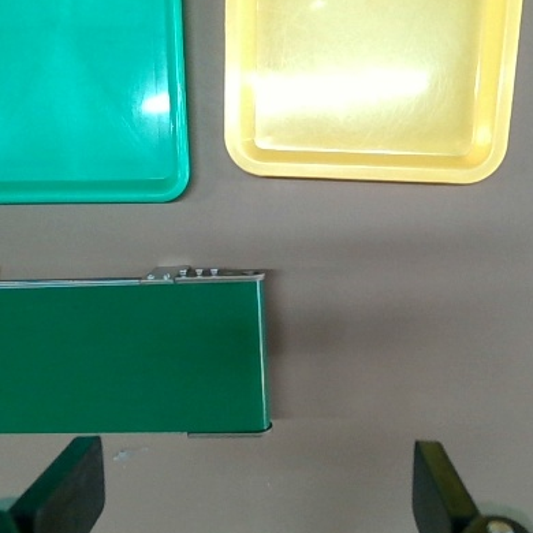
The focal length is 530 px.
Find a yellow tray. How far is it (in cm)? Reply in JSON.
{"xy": [372, 38], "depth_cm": 50.1}
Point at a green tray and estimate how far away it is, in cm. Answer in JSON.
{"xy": [51, 29], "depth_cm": 51.2}
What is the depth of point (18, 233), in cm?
55.6
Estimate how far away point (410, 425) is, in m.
0.581
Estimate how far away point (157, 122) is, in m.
0.526
